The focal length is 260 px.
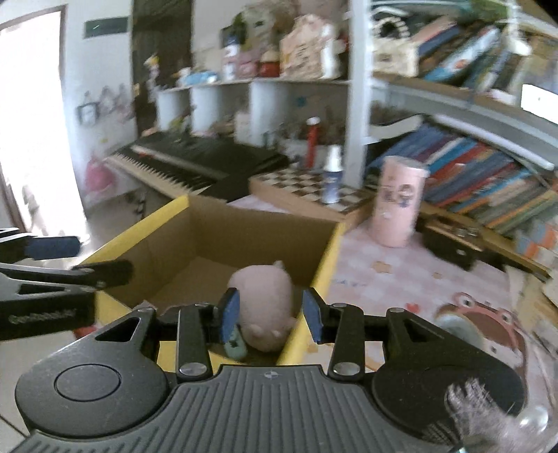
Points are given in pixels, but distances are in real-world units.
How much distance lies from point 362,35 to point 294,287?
1.778 ft

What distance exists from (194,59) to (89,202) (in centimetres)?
175.4

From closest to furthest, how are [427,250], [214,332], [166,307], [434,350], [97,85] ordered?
[434,350] < [214,332] < [166,307] < [427,250] < [97,85]

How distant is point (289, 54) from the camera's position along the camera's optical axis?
570mm

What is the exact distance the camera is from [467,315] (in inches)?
12.12

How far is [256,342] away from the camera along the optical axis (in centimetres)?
25.8

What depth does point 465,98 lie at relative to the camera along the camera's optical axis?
13.90 inches

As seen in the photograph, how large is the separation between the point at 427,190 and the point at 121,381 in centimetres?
67.6

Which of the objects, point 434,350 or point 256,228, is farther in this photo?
point 256,228

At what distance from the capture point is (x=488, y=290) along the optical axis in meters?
0.347

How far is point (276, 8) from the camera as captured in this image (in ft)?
2.067

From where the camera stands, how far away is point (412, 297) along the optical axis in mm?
354

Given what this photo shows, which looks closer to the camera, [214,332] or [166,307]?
[214,332]

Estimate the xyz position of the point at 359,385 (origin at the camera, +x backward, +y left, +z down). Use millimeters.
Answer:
(-50, -21, 35)

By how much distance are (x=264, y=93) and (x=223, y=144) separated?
24.1 centimetres

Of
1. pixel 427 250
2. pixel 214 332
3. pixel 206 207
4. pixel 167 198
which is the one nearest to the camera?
pixel 214 332

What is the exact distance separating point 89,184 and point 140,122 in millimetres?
789

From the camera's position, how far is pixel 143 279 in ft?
1.081

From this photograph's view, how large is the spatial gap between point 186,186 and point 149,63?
5.302 ft

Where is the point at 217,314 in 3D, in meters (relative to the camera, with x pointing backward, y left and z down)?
(-0.097, 0.021, 0.032)

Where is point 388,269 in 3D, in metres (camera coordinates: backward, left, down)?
(-0.417, -0.205, 0.065)

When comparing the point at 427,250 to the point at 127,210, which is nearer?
the point at 427,250

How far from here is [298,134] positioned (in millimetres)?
854
